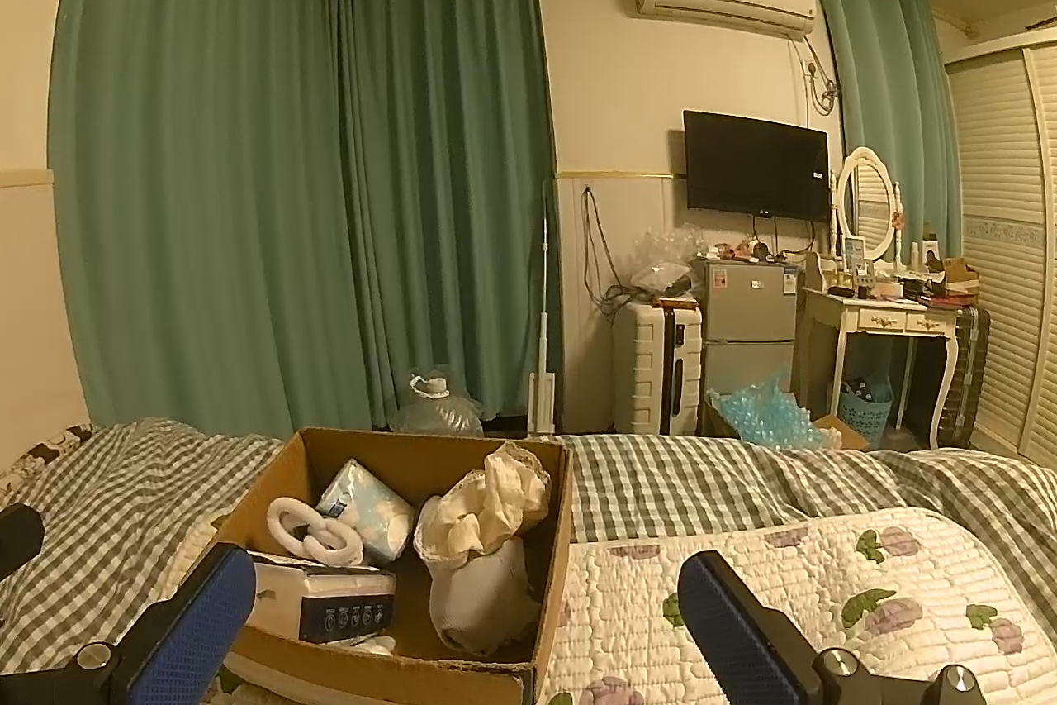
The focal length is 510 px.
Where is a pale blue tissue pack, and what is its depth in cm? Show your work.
Location: (367, 509)
Endpoints: (330, 483), (405, 544)
Size in pixels = sqrt((405 - 330)^2 + (544 - 483)^2) = 97 px
Real size: about 7.5 cm
Distance = focal length * real size / size in pixels = 510 * 7.5 / 97 = 39.4 cm
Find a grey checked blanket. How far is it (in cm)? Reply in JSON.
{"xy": [718, 484], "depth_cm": 46.8}
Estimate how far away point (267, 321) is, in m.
1.472
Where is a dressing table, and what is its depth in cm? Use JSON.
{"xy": [883, 327], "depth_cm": 152.7}
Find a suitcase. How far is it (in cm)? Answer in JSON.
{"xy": [660, 369], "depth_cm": 174.5}
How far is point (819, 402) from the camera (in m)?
1.808
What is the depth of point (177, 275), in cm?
104.5
